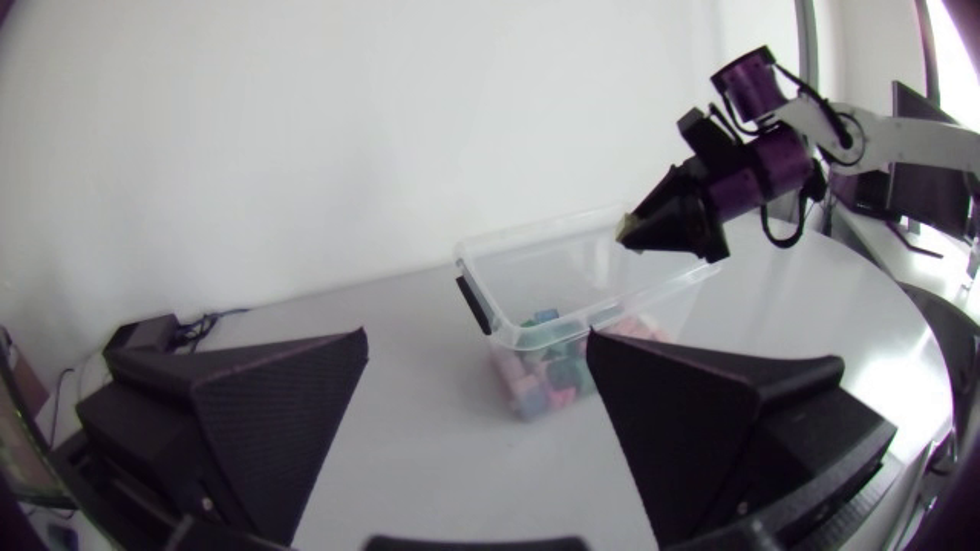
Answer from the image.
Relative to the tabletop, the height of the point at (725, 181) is 0.28 meters.
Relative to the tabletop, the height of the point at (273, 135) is 0.34 meters.
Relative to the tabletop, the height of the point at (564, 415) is 0.00 meters.
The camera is 0.37 meters above the tabletop.
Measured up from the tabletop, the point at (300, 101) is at 0.39 meters.
